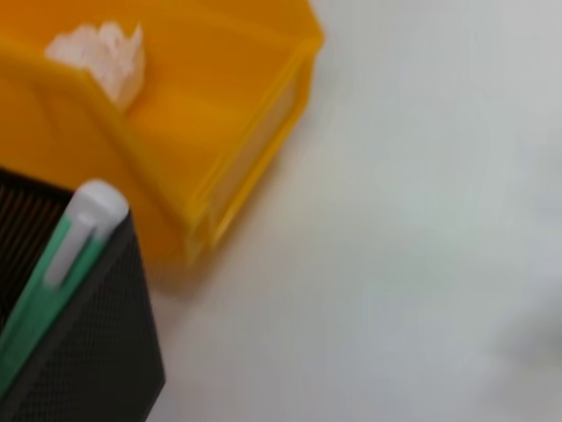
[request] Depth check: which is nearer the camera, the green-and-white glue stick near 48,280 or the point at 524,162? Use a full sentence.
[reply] Comparing the green-and-white glue stick near 48,280 with the point at 524,162, the nearer to the camera is the green-and-white glue stick near 48,280.
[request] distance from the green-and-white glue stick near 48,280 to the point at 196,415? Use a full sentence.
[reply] The vector from the green-and-white glue stick near 48,280 to the point at 196,415 has a length of 10cm.
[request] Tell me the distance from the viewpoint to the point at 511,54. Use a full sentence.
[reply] From where the picture was taken, the point at 511,54 is about 47cm away.
